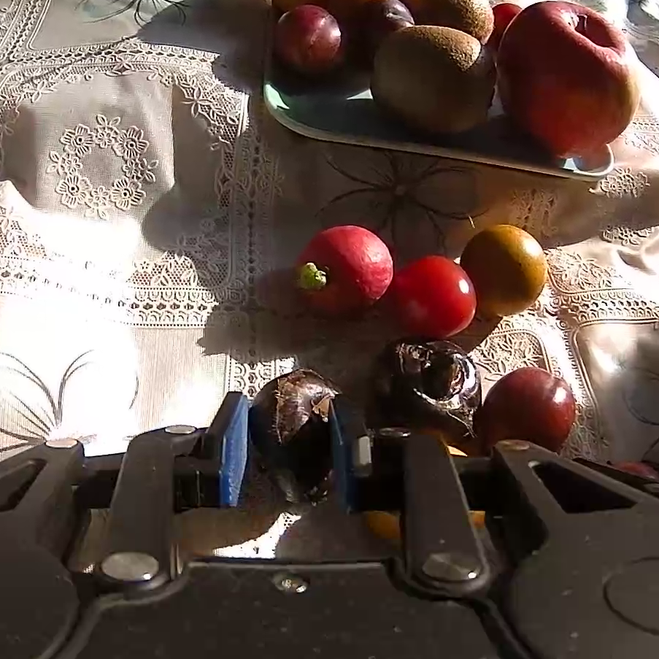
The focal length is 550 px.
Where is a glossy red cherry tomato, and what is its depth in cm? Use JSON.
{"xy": [434, 301], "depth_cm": 20.0}
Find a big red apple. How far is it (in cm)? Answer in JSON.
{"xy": [568, 87], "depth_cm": 21.4}
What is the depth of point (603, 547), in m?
0.06
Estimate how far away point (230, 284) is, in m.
0.22
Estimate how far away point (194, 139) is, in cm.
23.1
